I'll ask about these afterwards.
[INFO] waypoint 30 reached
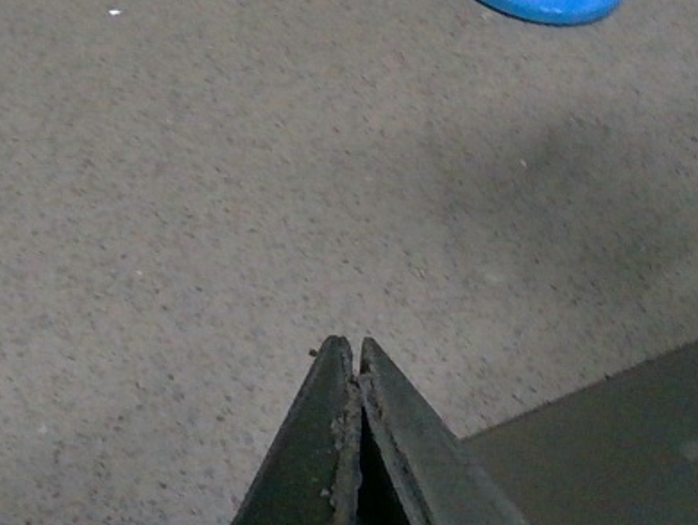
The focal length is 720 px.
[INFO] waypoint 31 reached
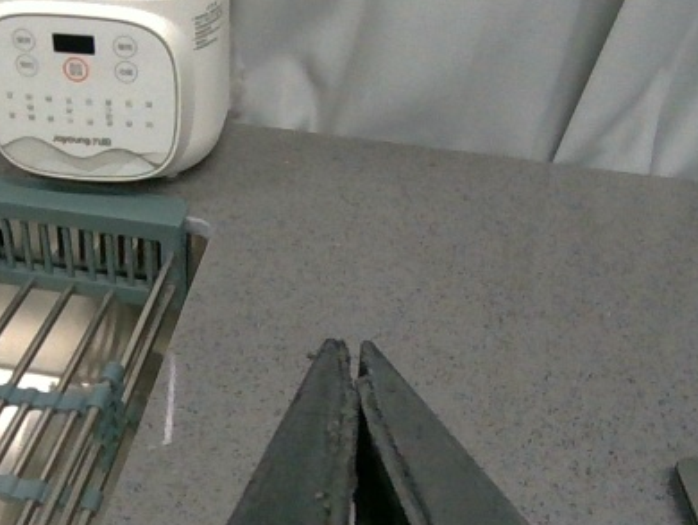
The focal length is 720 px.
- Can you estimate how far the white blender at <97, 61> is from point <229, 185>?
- ~16.0 cm
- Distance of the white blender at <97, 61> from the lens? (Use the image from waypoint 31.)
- It's 48.8 cm away.
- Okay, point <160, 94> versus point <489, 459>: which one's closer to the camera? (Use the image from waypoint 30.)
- That's point <489, 459>.
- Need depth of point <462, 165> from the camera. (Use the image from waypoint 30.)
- 41.5 cm from the camera.
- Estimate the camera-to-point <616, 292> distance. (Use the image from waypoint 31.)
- The depth is 55.2 cm.
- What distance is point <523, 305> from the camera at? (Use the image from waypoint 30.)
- 37.1 cm, roughly.
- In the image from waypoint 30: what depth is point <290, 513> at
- Estimated at 6.7 cm.
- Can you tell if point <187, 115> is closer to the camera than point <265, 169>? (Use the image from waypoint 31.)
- Yes
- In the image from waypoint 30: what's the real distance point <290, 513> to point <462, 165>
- 36.4 cm
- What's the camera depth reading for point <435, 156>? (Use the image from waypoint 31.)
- Its depth is about 69.8 cm.
